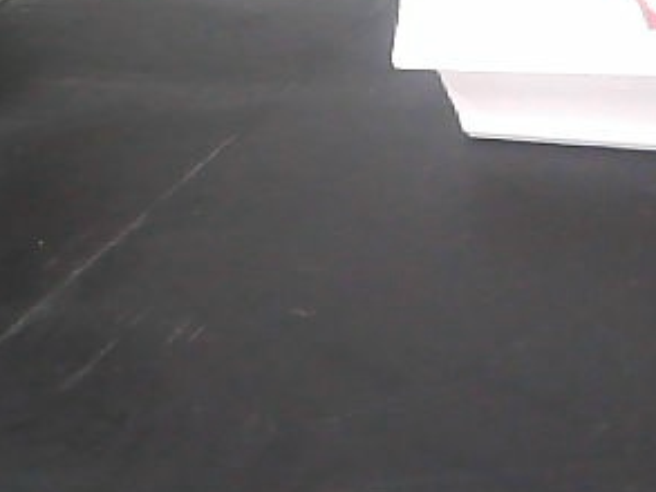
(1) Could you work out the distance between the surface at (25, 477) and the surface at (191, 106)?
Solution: Roughly 31.6cm.
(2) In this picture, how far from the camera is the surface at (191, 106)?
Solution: Roughly 68.9cm.
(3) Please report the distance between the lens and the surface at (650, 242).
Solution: Roughly 43.0cm.
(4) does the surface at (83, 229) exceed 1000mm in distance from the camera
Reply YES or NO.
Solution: NO.
